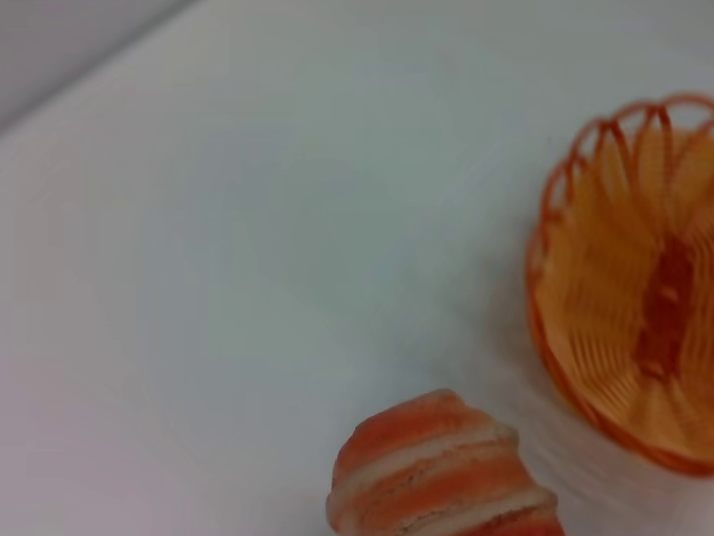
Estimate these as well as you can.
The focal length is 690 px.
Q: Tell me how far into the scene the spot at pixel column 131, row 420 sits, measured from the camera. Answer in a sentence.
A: The distance from the camera to the spot at pixel column 131, row 420 is 272 millimeters.
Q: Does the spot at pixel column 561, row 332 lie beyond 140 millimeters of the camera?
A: yep
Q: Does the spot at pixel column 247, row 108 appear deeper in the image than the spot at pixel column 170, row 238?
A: yep
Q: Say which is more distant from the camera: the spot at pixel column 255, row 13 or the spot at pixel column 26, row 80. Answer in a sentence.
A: Of the spot at pixel column 255, row 13 and the spot at pixel column 26, row 80, the more remote from the camera is the spot at pixel column 255, row 13.
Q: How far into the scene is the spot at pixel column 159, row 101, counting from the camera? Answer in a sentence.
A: The range from the camera to the spot at pixel column 159, row 101 is 377 millimeters.
